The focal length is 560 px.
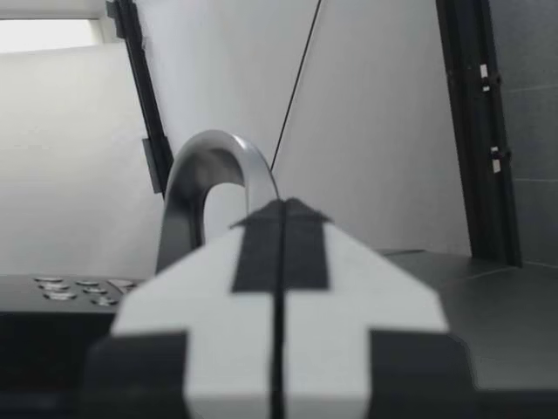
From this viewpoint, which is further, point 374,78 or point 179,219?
point 374,78

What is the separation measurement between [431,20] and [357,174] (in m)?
0.132

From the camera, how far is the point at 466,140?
11.85 inches

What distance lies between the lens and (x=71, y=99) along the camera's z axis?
771 millimetres

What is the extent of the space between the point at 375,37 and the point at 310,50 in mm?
74

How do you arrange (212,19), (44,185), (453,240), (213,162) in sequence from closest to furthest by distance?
(213,162), (453,240), (212,19), (44,185)

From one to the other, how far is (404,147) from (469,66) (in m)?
0.089

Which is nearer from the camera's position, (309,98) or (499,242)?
(499,242)

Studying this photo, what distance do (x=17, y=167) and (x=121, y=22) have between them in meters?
0.270

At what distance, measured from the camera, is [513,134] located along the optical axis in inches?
11.44

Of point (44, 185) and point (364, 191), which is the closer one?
point (364, 191)

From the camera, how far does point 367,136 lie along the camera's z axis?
0.399 meters

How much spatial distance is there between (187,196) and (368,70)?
180mm

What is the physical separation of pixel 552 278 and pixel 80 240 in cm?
70.5

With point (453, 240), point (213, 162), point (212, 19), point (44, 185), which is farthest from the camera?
point (44, 185)

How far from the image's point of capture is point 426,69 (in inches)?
13.20

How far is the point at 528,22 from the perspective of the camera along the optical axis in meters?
0.269

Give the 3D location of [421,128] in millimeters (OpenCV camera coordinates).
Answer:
(92, -56, 352)

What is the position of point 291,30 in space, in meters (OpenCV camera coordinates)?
(0.012, -0.149, 0.442)

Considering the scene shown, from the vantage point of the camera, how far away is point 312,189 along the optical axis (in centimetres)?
48.2

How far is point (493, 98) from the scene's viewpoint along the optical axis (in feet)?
0.941

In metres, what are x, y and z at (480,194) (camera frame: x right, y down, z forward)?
(0.110, -0.013, 0.298)

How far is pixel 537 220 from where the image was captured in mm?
292
